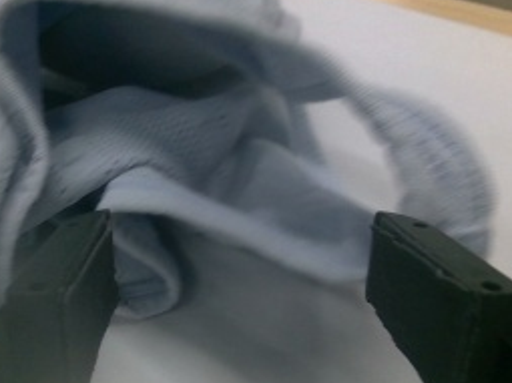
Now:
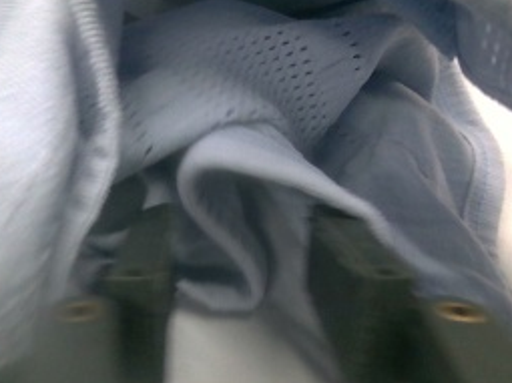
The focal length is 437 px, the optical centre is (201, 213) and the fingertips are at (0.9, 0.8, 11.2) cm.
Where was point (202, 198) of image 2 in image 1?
[118, 225]
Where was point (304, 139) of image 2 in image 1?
[192, 181]
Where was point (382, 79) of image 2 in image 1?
[246, 137]
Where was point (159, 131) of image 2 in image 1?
[71, 176]
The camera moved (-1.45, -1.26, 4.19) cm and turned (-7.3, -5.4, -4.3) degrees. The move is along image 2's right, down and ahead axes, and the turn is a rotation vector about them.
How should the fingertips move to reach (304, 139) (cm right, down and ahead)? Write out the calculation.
In image 1: (192, 181)
Lens distortion: small
Without the rotation = (192, 181) rotated by (7.3, 5.4, 4.3) degrees = (238, 125)
Disparity in x = 238 − 304 = -66 px
Pixels from centre = 238 − 201 = 37 px
Depth = (focal length × move right − pixels from centre × move ahead) / disparity = (437 × (-1.45) − 37 × 4.19) / (-66) = (-633.65 − 155.03) / (-66) = -788.68 / (-66) = 11.9 cm
Right of the camera = (x − centre x) × depth / focal length = (304 − 201) × 11.9 / 437 = 2.8 cm
Down from the camera = (y − centre y) × depth / focal length = (139 − 213) × 11.9 / 437 = -2.0 cm
From the fingertips = (right, down, depth) − fingertips = (2.8, -2.0, 11.9) − (0.9, 0.8, 11.2) = (1.9, -2.8, 0.7) cm
Between the fingers? no
